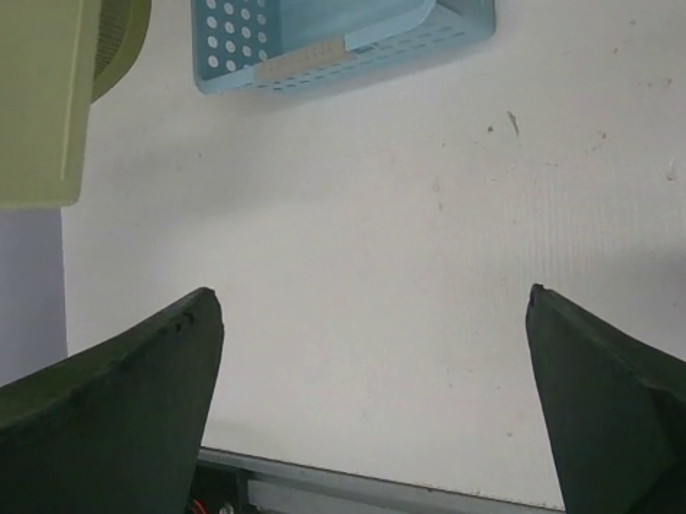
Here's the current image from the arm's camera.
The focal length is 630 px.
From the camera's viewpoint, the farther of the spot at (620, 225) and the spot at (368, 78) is the spot at (368, 78).
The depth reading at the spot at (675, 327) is 13 inches.
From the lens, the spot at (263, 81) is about 16 inches away.
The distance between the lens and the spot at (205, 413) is 5 inches.
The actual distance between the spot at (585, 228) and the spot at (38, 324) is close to 30 inches.
